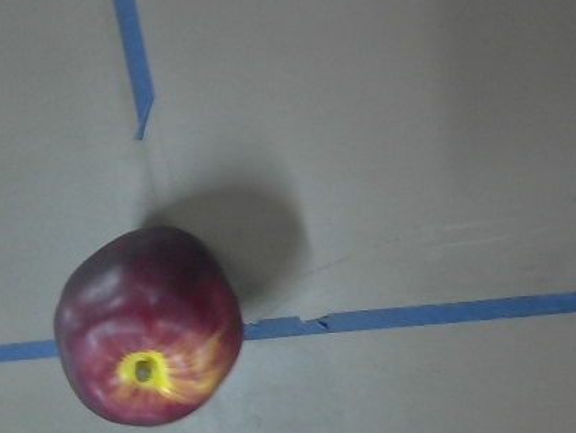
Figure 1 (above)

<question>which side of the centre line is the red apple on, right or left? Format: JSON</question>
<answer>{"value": "left"}</answer>
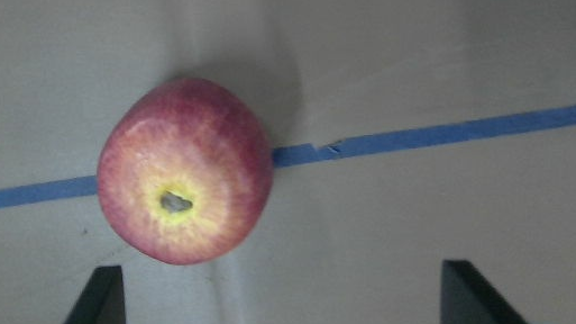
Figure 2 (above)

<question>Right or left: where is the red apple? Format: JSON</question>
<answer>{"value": "left"}</answer>
